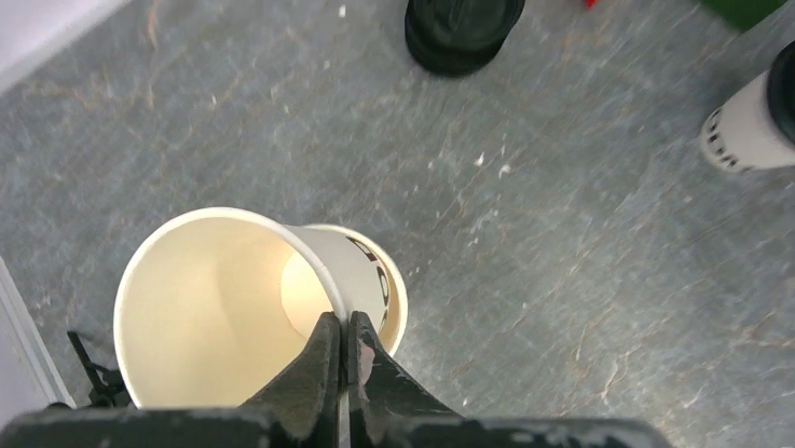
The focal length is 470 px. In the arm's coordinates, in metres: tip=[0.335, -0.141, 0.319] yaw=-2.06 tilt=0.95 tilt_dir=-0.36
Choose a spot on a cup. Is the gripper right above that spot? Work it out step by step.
Cup: at (234, 277)
Going straight down, the gripper lands at: (405, 297)
Gap right in the image ≈ -0.055 m
Gap up in the image ≈ 0.015 m
Image right, in the arm's axes = (cos(yaw), sin(yaw)) = (cos(-2.06), sin(-2.06)) = (-0.470, -0.883)
Image up, in the arm's axes = (-sin(yaw), cos(yaw)) = (0.883, -0.470)
Move = gap right · image right + gap up · image up = -0.055 · (-0.470, -0.883) + 0.015 · (0.883, -0.470) = (0.039, 0.042) m
Goal = tip + move = (0.335, -0.141) + (0.039, 0.042) = (0.374, -0.099) m
Distance to move = √(0.039² + 0.042²) = 0.057 m
Lined up (within 0.02 m)? 0.057 ≥ 0.02, so no
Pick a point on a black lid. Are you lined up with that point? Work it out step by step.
Black lid: at (780, 92)
Going straight down, the gripper lands at: (405, 297)
Gap right in the image ≈ 0.252 m
Gap up in the image ≈ 0.133 m
Image right, in the arm's axes = (cos(yaw), sin(yaw)) = (cos(-2.06), sin(-2.06)) = (-0.470, -0.883)
Image up, in the arm's axes = (-sin(yaw), cos(yaw)) = (0.883, -0.470)
Move = gap right · image right + gap up · image up = 0.252 · (-0.470, -0.883) + 0.133 · (0.883, -0.470) = (-0.001, -0.285) m
Goal = tip + move = (0.335, -0.141) + (-0.001, -0.285) = (0.334, -0.426) m
Distance to move = √((-0.001)² + (-0.285)²) = 0.285 m
Lined up (within 0.02 m)? 0.285 ≥ 0.02, so no
